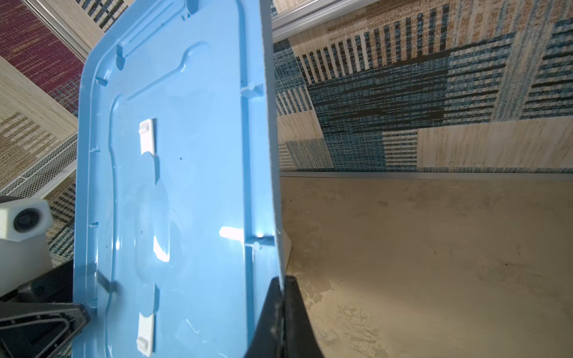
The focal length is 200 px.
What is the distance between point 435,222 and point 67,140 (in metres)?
0.984

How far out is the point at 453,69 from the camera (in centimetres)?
33.0

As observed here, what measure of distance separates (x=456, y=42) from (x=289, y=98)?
312 millimetres

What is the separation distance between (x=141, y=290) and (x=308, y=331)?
0.527 ft

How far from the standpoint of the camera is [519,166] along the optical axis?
15.66 inches

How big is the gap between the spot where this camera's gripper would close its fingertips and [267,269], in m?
0.012

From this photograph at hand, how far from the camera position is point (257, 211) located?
107mm

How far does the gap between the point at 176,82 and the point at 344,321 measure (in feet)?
1.379

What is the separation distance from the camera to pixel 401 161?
50.3 cm

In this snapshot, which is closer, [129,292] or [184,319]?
[184,319]

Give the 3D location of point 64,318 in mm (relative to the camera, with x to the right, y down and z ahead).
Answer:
(-164, 100, 151)

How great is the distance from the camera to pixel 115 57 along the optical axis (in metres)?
0.197

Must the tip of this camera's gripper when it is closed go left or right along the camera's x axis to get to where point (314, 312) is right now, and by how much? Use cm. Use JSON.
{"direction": "right", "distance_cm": 6.2}

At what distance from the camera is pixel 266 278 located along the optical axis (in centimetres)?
10.1

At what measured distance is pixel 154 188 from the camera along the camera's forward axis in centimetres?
16.0

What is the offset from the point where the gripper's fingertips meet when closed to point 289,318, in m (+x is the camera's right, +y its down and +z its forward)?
(0.003, -0.005, -0.026)

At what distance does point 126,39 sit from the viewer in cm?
18.6

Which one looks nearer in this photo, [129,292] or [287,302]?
[287,302]

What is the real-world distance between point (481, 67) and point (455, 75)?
3.1cm

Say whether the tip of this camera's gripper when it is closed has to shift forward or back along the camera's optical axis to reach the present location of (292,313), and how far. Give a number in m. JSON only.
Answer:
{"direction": "back", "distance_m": 0.024}

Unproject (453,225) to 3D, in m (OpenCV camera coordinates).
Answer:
(0.322, 0.086, 0.382)

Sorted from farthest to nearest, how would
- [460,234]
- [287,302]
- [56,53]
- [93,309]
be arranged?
[56,53] > [460,234] > [93,309] > [287,302]

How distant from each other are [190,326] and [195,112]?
0.133 meters

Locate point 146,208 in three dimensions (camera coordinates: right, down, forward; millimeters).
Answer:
(-112, 24, 164)

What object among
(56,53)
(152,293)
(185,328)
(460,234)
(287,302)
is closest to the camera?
(287,302)

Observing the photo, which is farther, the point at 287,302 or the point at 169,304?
the point at 169,304

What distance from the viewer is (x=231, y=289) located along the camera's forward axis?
0.380 feet
